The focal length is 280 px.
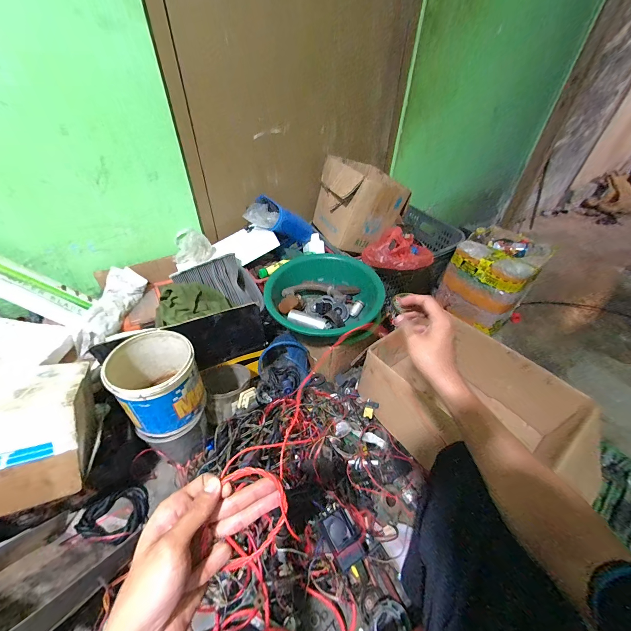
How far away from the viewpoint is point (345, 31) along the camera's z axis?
91.3cm

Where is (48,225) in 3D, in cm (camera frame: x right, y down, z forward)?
(-73.8, -24.8, 78.3)

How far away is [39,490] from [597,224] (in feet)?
10.305

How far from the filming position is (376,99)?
1.087 meters

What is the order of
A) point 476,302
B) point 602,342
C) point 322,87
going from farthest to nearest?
point 602,342 > point 476,302 > point 322,87

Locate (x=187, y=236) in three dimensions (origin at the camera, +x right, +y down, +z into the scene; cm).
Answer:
(-41.2, -25.3, 91.0)

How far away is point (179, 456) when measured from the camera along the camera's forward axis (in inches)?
31.30

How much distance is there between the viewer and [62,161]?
72.6cm

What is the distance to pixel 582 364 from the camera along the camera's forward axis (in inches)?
41.68

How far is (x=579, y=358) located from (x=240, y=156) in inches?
57.04

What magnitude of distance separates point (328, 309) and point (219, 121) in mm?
662

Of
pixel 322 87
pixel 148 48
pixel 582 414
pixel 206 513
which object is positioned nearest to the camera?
pixel 206 513

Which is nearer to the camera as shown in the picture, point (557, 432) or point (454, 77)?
point (557, 432)

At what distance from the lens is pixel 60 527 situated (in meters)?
0.673

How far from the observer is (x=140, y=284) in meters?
0.909

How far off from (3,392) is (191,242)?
22.59 inches

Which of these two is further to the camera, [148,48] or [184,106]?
[184,106]

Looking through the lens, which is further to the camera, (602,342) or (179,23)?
(602,342)

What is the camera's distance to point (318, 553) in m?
0.635

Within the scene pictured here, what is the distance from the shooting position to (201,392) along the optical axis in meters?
0.728

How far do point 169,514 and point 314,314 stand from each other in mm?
708

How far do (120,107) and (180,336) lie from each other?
1.968ft

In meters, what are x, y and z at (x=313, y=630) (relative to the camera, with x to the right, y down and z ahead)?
(-0.004, 0.640, 0.576)
